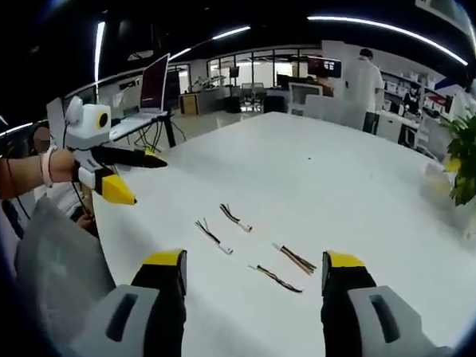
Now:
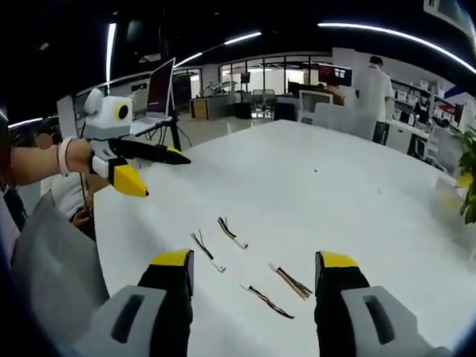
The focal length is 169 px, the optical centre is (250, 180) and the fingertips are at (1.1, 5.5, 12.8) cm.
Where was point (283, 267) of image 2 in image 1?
[286, 246]
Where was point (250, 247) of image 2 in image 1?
[254, 229]
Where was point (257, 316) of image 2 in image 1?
[265, 294]
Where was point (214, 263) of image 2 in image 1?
[221, 246]
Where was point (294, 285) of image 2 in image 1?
[299, 262]
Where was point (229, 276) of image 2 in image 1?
[237, 257]
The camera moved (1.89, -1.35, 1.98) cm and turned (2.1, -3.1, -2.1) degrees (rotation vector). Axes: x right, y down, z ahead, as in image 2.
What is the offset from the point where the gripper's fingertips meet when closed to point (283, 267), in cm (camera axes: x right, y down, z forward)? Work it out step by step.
Same point in image 1: (286, 246)
Lens distortion: too large to triangulate
Depth ≈ 23.6 cm
Right of the camera ≈ 5.2 cm
Down from the camera ≈ 13.7 cm
Offset = (right, down, depth) - fingertips = (5.2, 13.7, 23.6) - (1.1, 5.5, 12.8) = (4.1, 8.2, 10.8) cm
Between the fingers? no
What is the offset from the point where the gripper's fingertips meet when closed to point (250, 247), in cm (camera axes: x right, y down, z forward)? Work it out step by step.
Same point in image 1: (254, 229)
Lens distortion: small
With the camera's turn undone = (254, 229) rotated by (-2.1, 3.1, 2.1) degrees = (261, 236)
Shift in x = 261 - 250 = 11 px
Pixels from centre = 261 - 250 = 11 px
Depth = (focal length * move right - pixels from centre * move ahead) / shift = (169 * 1.89 - 11 * 1.98) / 11 = (319.41 - 21.78) / 11 = 297.63 / 11 = 27.1 cm
Right of the camera ≈ 0.1 cm
Down from the camera ≈ 11.3 cm
Offset = (right, down, depth) - fingertips = (0.1, 11.3, 27.1) - (1.1, 5.5, 12.8) = (-1.0, 5.8, 14.3) cm
Between the fingers? no
